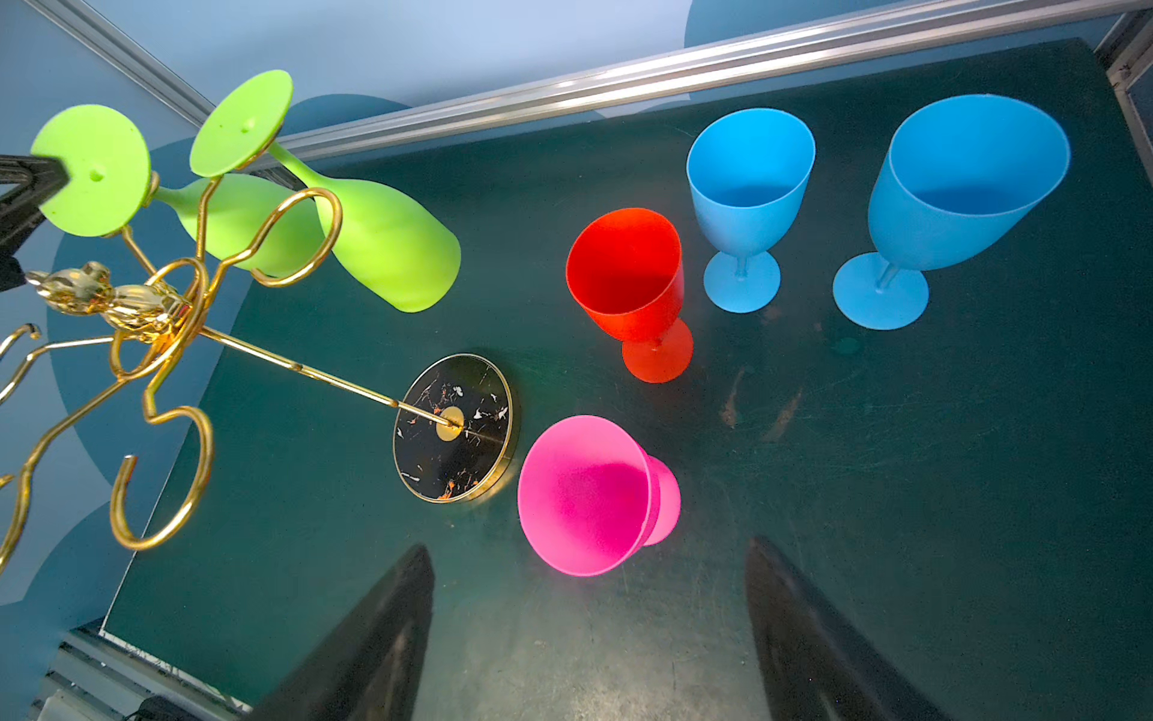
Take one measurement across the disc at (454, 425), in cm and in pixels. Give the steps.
Physical size ≈ 15.4 cm
Endpoints: (454, 355), (454, 501)
Size in pixels = 501 - 355 = 146 px
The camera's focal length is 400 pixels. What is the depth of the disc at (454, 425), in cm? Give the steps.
Depth = focal length * physical size / size in pixels = 400 * 15.4 / 146 = 42.2 cm
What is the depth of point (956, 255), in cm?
26.1
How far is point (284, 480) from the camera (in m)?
0.529
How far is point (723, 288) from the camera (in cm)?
42.7
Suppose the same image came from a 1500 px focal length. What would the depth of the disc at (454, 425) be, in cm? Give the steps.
Depth = focal length * physical size / size in pixels = 1500 * 15.4 / 146 = 158.2 cm
